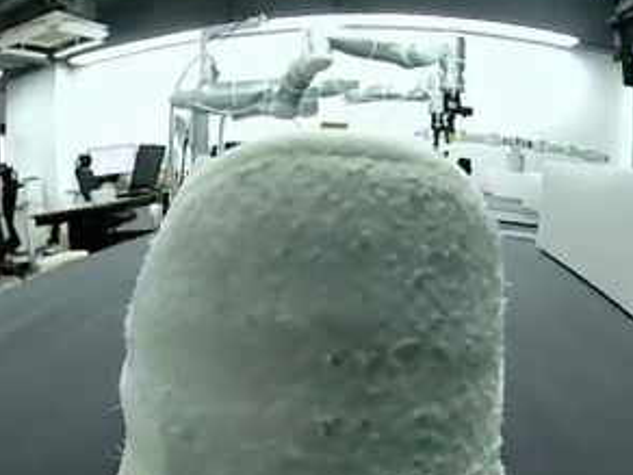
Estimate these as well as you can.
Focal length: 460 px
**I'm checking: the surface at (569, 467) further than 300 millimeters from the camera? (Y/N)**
N.

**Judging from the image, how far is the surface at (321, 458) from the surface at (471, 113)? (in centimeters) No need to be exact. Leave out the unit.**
172

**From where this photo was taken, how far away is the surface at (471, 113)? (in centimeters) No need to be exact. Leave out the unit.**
160

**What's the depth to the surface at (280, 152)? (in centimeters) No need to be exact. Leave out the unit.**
7

